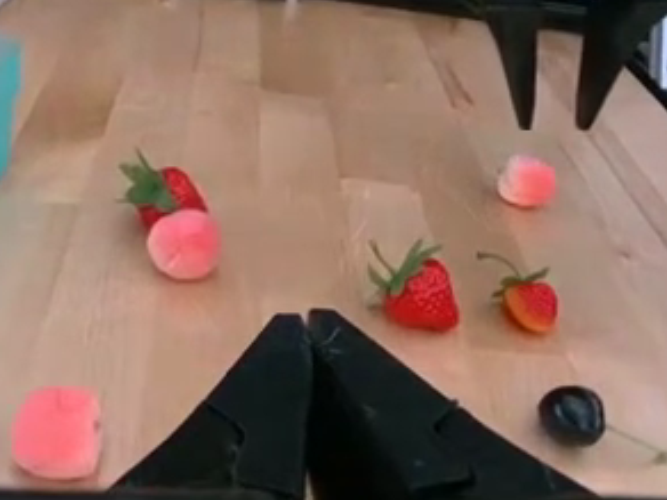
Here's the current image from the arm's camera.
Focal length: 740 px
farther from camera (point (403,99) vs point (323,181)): Point (403,99)
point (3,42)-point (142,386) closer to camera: Point (142,386)
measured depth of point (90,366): 289 millimetres
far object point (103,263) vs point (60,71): Point (60,71)
